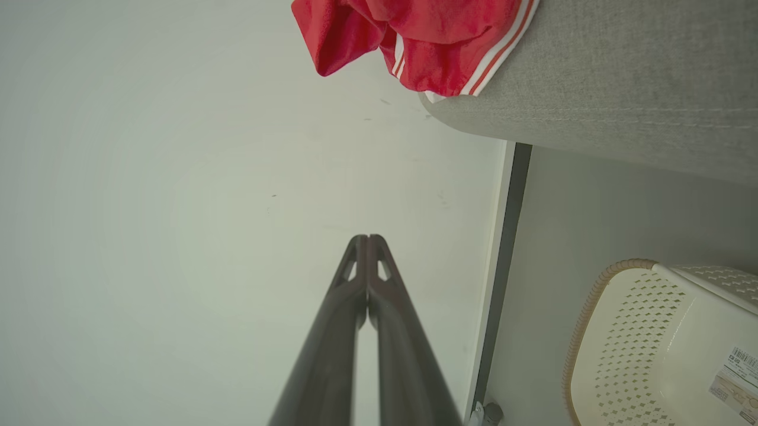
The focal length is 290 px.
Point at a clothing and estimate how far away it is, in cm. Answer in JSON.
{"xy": [446, 40], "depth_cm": 19.7}
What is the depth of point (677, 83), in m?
0.113
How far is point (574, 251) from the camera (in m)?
0.590
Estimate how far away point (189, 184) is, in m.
0.602
